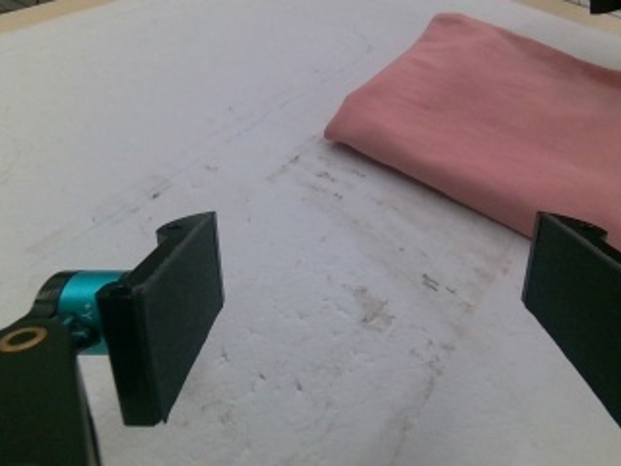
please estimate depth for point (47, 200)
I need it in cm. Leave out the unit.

20.8

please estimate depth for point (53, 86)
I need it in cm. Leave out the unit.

27.3

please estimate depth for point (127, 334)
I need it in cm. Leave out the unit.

6.8

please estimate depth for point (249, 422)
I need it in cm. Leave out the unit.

14.4

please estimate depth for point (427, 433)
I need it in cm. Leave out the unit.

14.4

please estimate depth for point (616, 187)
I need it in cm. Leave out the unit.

21.6

